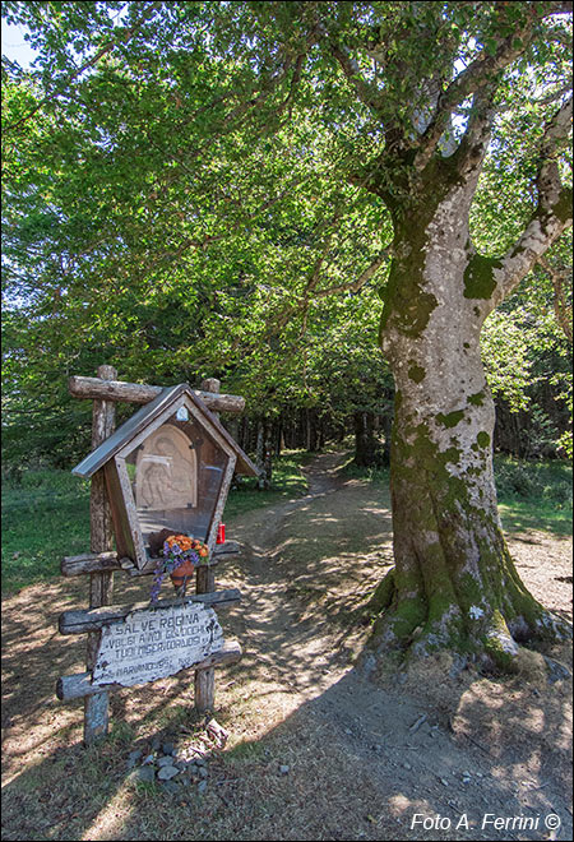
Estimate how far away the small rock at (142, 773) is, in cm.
352.9
